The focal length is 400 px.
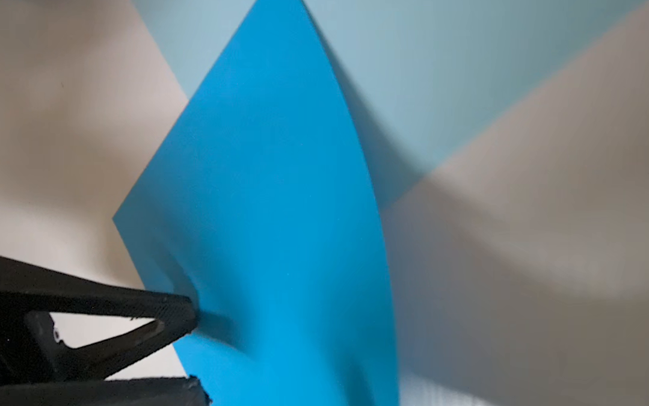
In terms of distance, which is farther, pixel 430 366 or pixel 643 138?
pixel 430 366

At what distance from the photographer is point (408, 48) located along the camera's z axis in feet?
0.315

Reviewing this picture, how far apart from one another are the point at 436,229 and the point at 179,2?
0.100 meters

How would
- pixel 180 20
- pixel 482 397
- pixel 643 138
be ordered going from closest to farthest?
pixel 643 138
pixel 482 397
pixel 180 20

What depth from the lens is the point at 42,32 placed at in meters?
0.190

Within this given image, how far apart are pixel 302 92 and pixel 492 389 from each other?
86 mm

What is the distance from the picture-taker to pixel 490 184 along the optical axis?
0.092m

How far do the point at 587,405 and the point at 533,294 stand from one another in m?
0.026

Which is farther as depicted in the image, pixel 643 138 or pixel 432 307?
pixel 432 307

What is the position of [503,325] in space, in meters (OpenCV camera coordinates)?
(0.042, 0.027, 0.096)

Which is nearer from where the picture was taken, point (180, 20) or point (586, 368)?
point (586, 368)

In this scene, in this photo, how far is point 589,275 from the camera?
85 mm

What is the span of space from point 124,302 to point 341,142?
98 mm

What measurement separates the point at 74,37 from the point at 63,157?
5.6 cm

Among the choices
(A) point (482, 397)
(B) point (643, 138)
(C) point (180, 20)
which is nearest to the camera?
(B) point (643, 138)

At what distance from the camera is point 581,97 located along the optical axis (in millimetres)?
82

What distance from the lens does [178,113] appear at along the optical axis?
0.139 metres

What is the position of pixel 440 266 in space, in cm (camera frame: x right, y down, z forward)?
(2.9, 1.5, 10.1)

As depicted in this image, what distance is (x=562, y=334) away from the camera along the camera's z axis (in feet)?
0.295

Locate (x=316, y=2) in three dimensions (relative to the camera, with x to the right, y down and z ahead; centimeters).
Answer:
(-0.2, -4.5, 10.5)

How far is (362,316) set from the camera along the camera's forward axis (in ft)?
0.370

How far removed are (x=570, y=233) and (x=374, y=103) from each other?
0.164 feet

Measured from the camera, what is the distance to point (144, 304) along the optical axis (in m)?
0.143
